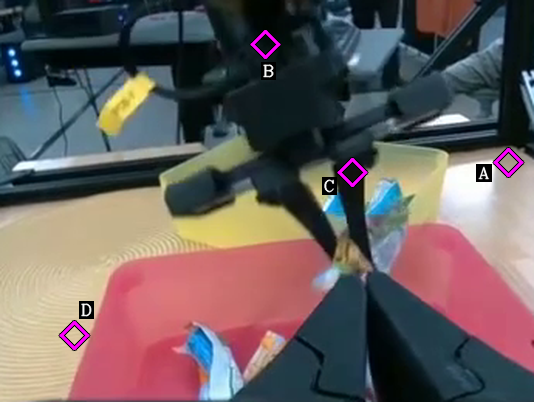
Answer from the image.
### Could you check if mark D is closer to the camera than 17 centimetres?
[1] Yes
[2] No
2

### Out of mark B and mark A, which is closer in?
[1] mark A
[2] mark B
2

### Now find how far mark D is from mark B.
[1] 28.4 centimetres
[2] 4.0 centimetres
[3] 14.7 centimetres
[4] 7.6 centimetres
1

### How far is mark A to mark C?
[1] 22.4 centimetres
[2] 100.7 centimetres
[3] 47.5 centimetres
3

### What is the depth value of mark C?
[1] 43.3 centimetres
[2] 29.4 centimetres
2

